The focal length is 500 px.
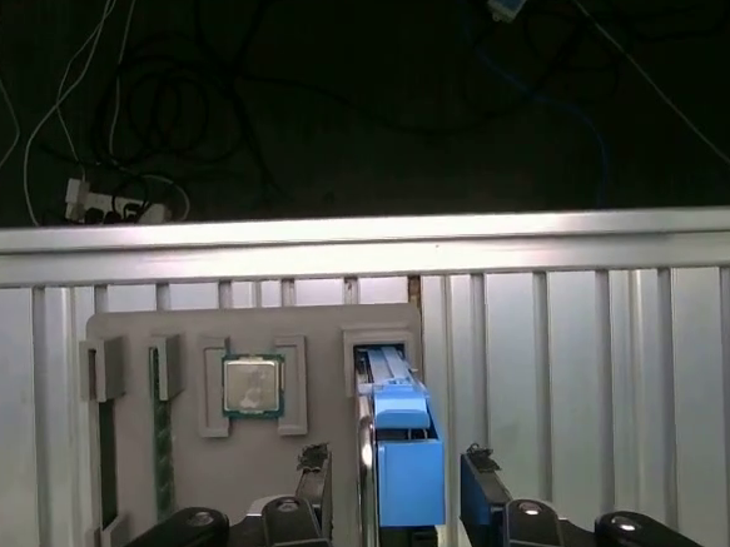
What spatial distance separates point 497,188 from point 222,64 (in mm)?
683

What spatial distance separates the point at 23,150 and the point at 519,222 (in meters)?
1.236

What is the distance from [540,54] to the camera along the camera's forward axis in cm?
111.3

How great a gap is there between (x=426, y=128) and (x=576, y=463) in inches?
36.12

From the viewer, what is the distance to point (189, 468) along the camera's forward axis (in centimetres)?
30.0

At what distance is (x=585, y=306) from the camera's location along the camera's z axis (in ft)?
1.024

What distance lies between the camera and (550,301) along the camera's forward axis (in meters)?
0.312

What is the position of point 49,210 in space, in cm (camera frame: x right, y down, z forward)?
(-73.2, -14.5, 112.3)

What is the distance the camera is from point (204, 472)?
0.300 metres

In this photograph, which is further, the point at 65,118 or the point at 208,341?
the point at 65,118

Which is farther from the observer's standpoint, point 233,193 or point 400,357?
point 233,193

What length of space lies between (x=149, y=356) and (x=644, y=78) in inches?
48.69

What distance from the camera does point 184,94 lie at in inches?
43.65

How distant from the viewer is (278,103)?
43.58 inches

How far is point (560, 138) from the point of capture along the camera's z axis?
112.4 cm

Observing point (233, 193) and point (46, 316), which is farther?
point (233, 193)

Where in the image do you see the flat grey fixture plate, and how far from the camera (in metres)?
(254, 483), 0.301 metres

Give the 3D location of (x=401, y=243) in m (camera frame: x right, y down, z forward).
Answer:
(0.022, -0.019, 0.310)
